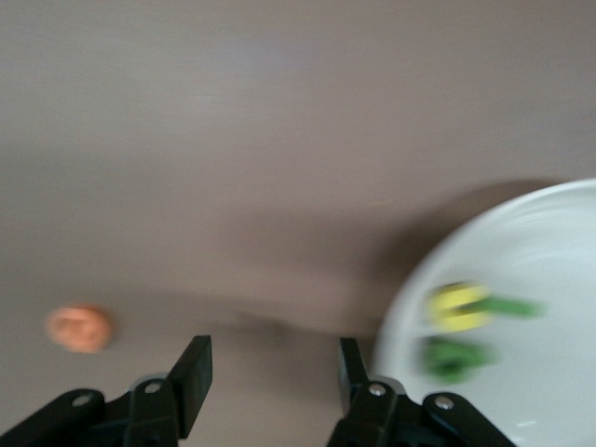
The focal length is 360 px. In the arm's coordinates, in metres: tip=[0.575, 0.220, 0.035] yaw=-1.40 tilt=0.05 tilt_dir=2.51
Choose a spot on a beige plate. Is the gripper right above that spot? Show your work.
Beige plate: pixel (559, 242)
Where the gripper would land: (283, 319)
Gap right in the image ≈ 0.145 m
Gap up in the image ≈ 0.045 m
Image right, in the arm's axes = (cos(yaw), sin(yaw)) = (cos(-1.40), sin(-1.40)) = (0.170, -0.985)
Image up, in the arm's axes = (-sin(yaw), cos(yaw)) = (0.985, 0.170)
Move = gap right · image right + gap up · image up = 0.145 · (0.170, -0.985) + 0.045 · (0.985, 0.170) = (0.069, -0.135) m
New position = tip + move = (0.575, 0.220) + (0.069, -0.135) = (0.644, 0.085) m
Distance to move = √(0.069² + (-0.135)²) = 0.152 m
Lined up (within 0.02 m)? 0.152 ≥ 0.02, so no
